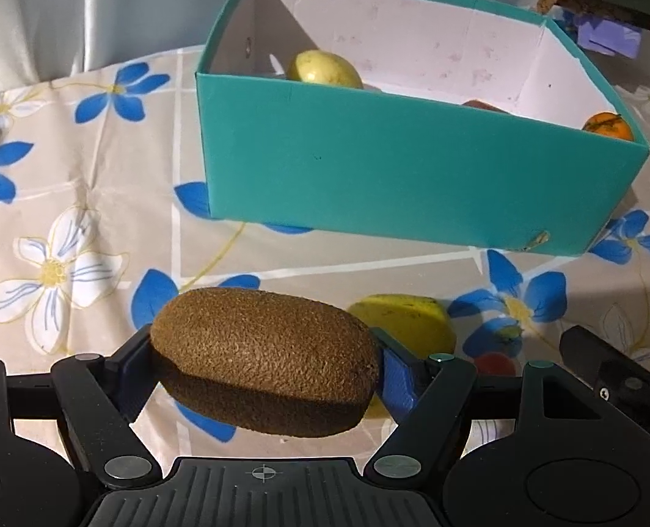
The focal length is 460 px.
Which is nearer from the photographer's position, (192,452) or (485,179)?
(192,452)

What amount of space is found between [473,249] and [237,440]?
0.20 meters

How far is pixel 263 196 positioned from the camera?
0.28 m

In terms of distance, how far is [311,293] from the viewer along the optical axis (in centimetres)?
27.3

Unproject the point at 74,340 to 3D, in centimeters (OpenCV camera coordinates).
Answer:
(-14.1, 4.7, 23.0)

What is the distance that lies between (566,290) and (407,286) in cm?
12.4

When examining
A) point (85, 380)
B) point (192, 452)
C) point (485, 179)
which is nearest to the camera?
point (85, 380)

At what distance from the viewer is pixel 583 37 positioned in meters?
0.47

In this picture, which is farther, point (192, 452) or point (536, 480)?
point (192, 452)

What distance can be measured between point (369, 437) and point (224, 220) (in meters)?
0.17

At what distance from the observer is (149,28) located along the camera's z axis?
1.322 ft

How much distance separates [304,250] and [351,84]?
0.474 feet

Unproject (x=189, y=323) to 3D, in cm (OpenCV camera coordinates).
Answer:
(-3.6, 1.7, 11.8)

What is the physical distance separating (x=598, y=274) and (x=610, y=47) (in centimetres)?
33.4

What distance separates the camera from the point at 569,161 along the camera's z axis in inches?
9.55

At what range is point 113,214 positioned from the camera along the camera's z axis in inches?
11.45

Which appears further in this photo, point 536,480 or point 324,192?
point 324,192

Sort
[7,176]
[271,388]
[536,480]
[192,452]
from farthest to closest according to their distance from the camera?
[7,176]
[192,452]
[271,388]
[536,480]

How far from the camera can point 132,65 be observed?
1.337 feet

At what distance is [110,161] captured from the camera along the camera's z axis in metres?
0.32

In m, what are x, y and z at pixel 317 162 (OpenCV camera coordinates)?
(-0.003, -0.057, 0.256)

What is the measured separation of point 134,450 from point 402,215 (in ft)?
0.81

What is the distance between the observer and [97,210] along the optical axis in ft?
0.95
